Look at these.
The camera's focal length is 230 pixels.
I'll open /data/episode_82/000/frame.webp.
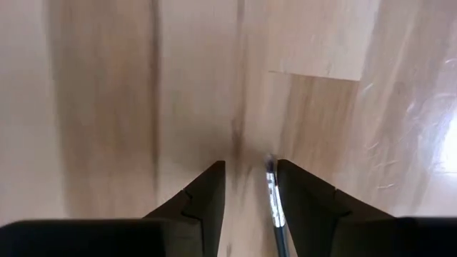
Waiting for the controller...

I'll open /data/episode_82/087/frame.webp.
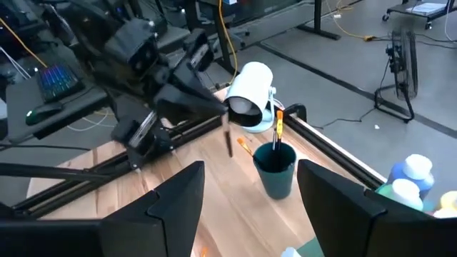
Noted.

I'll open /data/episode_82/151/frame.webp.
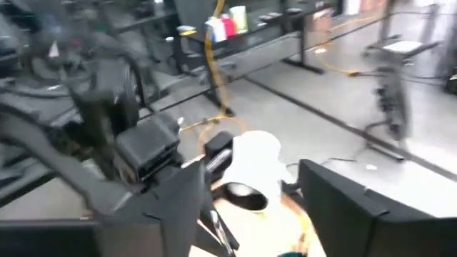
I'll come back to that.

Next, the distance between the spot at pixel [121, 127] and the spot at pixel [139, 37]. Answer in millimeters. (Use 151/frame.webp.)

3725 millimeters

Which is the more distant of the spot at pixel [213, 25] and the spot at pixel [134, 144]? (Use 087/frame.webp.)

The spot at pixel [213, 25]

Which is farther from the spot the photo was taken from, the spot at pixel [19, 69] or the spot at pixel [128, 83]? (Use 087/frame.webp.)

The spot at pixel [19, 69]

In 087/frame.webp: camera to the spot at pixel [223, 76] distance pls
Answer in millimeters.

2681 millimeters

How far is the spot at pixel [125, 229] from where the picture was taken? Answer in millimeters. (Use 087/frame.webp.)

41 millimeters

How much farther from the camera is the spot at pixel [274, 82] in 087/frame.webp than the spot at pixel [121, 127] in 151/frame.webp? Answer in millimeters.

2183 millimeters

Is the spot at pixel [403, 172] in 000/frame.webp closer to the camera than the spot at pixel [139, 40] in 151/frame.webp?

Yes

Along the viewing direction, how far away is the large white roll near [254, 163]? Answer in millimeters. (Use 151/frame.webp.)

478 millimeters

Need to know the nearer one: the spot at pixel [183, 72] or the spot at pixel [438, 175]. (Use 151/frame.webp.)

The spot at pixel [438, 175]

